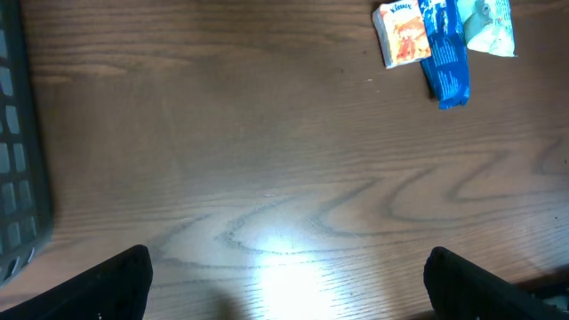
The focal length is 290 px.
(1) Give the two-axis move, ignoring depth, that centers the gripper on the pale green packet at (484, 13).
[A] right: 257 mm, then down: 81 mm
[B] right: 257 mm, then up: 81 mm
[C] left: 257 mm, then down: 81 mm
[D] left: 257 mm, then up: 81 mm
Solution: [B]
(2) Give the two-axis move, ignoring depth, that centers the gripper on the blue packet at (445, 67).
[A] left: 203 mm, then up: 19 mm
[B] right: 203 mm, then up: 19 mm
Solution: [B]
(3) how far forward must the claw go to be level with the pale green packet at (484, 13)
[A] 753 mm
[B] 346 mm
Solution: [B]
